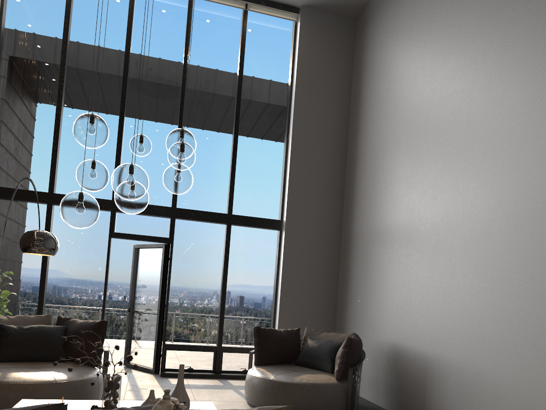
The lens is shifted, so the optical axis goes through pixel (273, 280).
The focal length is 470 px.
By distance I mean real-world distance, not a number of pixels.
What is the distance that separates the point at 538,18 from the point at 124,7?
18.9 feet

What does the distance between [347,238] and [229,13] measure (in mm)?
4037

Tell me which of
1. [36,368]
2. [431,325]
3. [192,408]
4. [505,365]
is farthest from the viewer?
[431,325]

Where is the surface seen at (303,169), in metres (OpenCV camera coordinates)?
(0.49, -1.77, 7.41)

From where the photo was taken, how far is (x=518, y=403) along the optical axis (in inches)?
148

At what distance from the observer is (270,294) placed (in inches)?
296

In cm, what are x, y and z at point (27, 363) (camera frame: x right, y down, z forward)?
(-251, 84, 477)

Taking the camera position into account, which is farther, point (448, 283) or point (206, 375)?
point (206, 375)

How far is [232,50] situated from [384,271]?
14.2ft

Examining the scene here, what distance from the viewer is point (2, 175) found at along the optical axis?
6544mm

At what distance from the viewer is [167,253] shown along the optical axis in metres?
7.09

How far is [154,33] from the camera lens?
23.3 ft

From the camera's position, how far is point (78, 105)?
269 inches

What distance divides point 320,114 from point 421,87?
2.22m

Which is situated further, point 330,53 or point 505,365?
point 330,53

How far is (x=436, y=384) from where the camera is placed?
481cm

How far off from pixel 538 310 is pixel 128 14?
22.2 ft

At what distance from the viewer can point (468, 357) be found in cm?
437

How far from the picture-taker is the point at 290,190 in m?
7.35

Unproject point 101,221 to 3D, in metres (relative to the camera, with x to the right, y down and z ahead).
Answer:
(-2.53, -0.88, 6.87)

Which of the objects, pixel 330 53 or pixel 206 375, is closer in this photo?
pixel 206 375

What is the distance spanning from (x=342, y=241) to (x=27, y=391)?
4.99 metres

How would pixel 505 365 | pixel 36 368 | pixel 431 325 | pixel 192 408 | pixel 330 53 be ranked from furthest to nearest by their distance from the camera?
pixel 330 53 → pixel 431 325 → pixel 36 368 → pixel 505 365 → pixel 192 408
